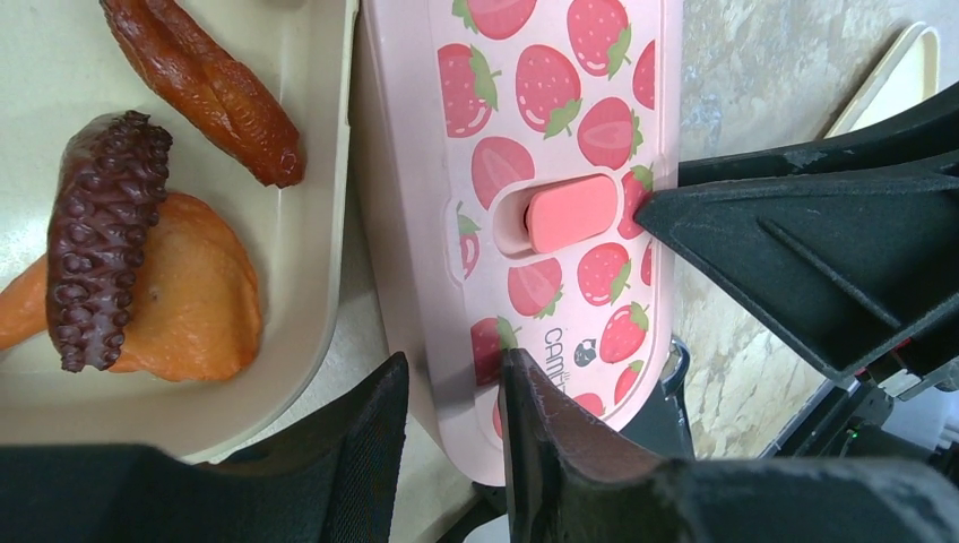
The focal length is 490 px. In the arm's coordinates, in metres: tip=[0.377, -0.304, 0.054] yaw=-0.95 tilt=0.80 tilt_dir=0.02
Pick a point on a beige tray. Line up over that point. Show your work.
Beige tray: at (68, 82)
Going straight down, the gripper lands at: (461, 355)
Offset right in the picture ~ -0.089 m
Offset up in the picture ~ 0.076 m
Picture right, in the arm's axes = (cos(yaw), sin(yaw)) = (cos(-0.95), sin(-0.95)) = (0.582, -0.813)
Picture up, in the arm's axes = (-sin(yaw), cos(yaw)) = (0.813, 0.582)
Move = offset right * picture right + offset up * picture up = -0.089 * (0.582, -0.813) + 0.076 * (0.813, 0.582) = (0.010, 0.117) m
Target = tip + move = (0.377, -0.304) + (0.010, 0.117) = (0.387, -0.187) m
Length of the move = sqrt(0.010**2 + 0.117**2) = 0.117 m
Lined up already (within 0.02 m)? 0.117 >= 0.02, so no
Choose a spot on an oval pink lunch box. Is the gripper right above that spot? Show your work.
Oval pink lunch box: at (513, 113)
Going straight down, the gripper lands at: (461, 355)
Offset right in the picture ~ 0.010 m
Offset up in the picture ~ 0.070 m
Picture right, in the arm's axes = (cos(yaw), sin(yaw)) = (cos(-0.95), sin(-0.95)) = (0.582, -0.813)
Picture up, in the arm's axes = (-sin(yaw), cos(yaw)) = (0.813, 0.582)
Move = offset right * picture right + offset up * picture up = 0.010 * (0.582, -0.813) + 0.070 * (0.813, 0.582) = (0.063, 0.033) m
Target = tip + move = (0.377, -0.304) + (0.063, 0.033) = (0.440, -0.271) m
Length of the move = sqrt(0.063**2 + 0.033**2) = 0.071 m
Lined up (within 0.02 m)? 0.071 >= 0.02, so no
